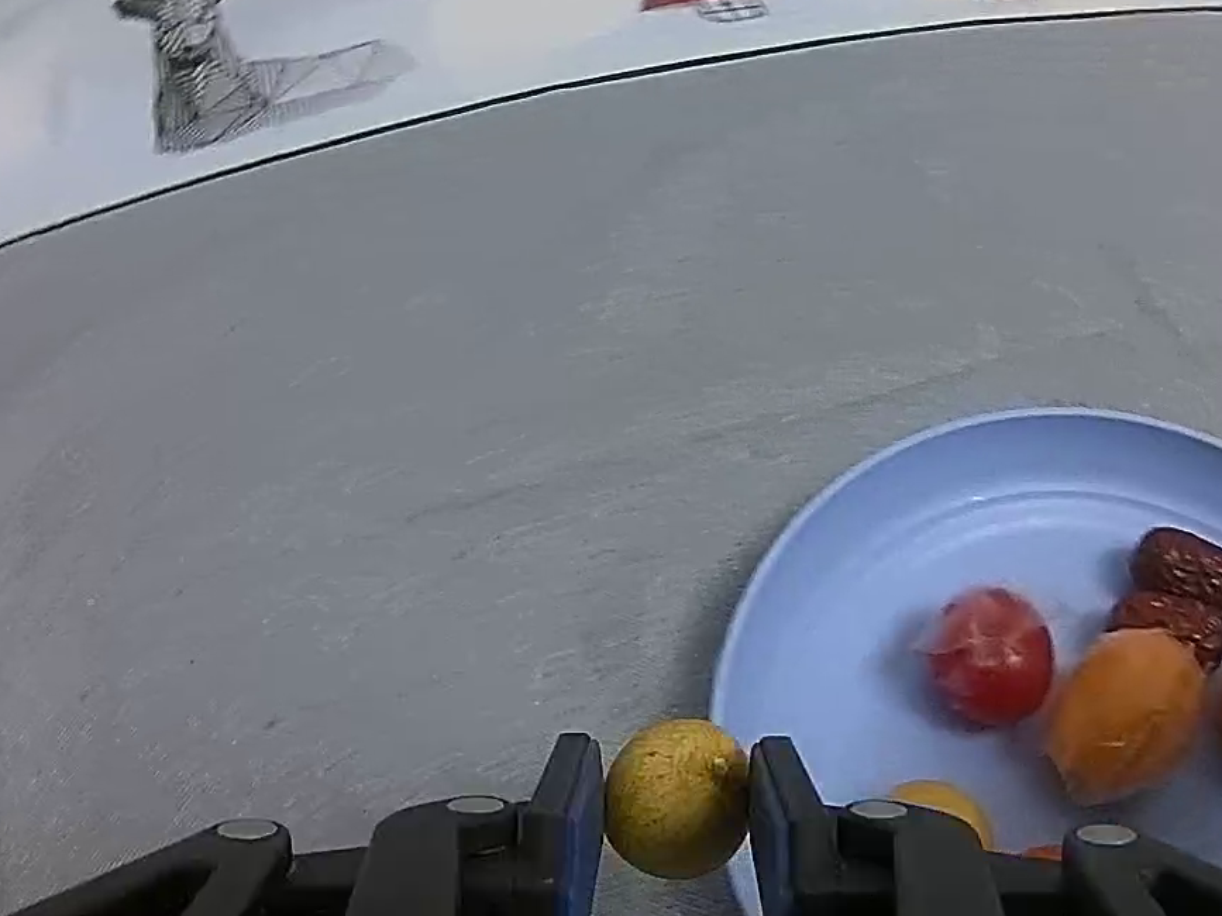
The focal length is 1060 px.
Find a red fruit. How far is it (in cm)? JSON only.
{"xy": [990, 648], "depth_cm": 23.1}
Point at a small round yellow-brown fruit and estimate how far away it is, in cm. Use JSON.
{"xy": [677, 795], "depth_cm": 14.3}
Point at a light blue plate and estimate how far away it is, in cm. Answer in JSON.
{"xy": [1036, 502], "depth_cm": 27.4}
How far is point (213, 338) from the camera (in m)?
0.332
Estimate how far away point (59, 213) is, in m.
0.382
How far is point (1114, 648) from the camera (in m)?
0.224
